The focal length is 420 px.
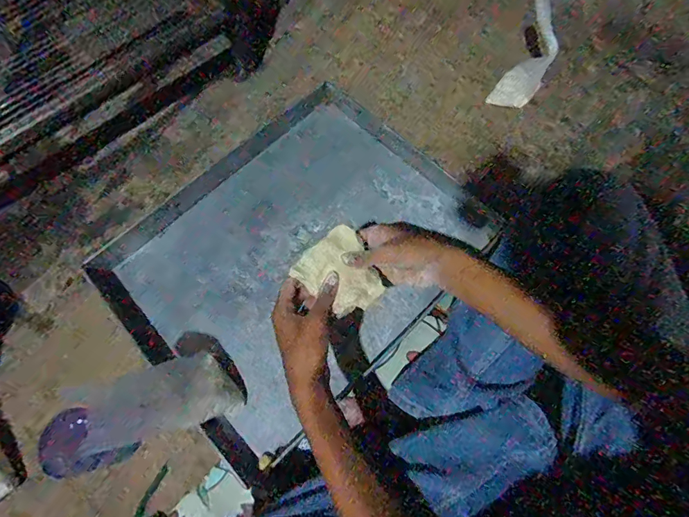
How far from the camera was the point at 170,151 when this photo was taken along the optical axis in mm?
747

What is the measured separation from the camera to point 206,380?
0.585 meters

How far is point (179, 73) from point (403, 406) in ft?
2.140

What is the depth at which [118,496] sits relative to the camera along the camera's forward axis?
537mm

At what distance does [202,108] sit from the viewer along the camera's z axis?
0.759m

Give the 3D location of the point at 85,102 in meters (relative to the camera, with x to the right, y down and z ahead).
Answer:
(-0.422, -0.253, 0.685)

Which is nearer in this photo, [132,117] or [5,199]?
[5,199]

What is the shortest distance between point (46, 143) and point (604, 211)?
0.824 m

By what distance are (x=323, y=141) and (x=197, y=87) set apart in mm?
245

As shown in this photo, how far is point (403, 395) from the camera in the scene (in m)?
0.527

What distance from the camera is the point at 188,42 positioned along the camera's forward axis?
0.716 metres

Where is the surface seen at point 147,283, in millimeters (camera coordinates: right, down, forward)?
(-307, 38, 656)

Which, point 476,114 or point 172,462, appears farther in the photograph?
point 476,114

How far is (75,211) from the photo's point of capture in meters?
0.695

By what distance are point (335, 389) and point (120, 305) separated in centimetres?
35.3

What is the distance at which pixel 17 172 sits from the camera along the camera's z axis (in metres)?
0.657

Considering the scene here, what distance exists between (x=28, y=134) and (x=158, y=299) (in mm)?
329

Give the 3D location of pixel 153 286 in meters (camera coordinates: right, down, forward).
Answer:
(-0.297, 0.044, 0.656)

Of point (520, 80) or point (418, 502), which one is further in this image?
point (520, 80)

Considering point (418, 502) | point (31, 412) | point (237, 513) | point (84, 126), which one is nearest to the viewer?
point (418, 502)

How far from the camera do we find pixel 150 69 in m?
0.708

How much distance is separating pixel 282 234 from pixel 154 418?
0.319 metres

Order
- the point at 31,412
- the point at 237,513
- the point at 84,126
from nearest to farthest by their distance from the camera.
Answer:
1. the point at 237,513
2. the point at 31,412
3. the point at 84,126
